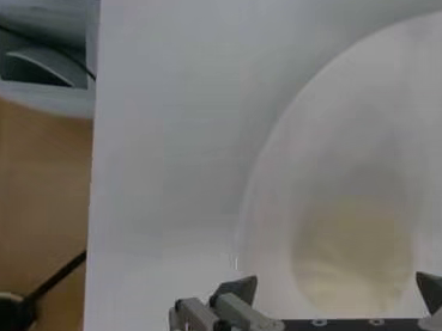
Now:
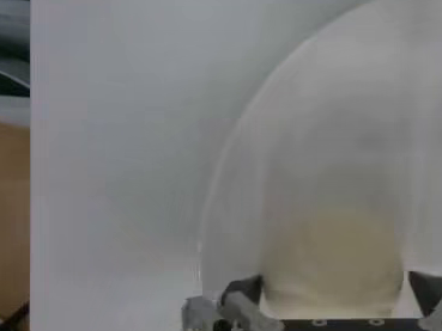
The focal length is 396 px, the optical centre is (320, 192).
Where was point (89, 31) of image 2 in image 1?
[147, 40]
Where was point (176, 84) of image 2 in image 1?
[221, 89]
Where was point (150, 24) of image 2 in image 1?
[200, 36]
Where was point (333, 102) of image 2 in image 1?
[358, 112]
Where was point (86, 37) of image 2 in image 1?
[145, 45]
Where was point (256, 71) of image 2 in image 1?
[292, 81]
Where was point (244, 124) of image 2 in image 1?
[280, 128]
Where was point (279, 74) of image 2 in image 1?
[313, 86]
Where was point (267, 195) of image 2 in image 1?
[296, 191]
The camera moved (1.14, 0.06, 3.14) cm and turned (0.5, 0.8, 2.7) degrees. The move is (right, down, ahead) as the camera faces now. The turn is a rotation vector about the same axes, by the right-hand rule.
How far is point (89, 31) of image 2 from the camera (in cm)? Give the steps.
In image 1: (147, 40)
Lens distortion: small
With the camera's turn undone = (147, 40) rotated by (-0.5, -0.8, -2.7) degrees = (134, 51)
Disparity in x = 134 - 89 = 45 px
Pixels from centre = 134 - 320 = -186 px
Depth = (focal length × move right - pixels from centre × move ahead) / disparity = (396 × 1.14 - (-186) × 3.14) / 45 = (451.44 - (-584.04)) / 45 = 1035.48 / 45 = 23.0 cm
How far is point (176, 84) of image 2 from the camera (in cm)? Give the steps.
In image 1: (221, 89)
Lens distortion: small
With the camera's turn undone = (221, 89) rotated by (-0.5, -0.8, -2.7) degrees = (211, 97)
Disparity in x = 211 - 176 = 35 px
Pixels from centre = 211 - 320 = -109 px
Depth = (focal length × move right - pixels from centre × move ahead) / disparity = (396 × 1.14 - (-109) × 3.14) / 35 = (451.44 - (-342.26)) / 35 = 793.7 / 35 = 22.7 cm
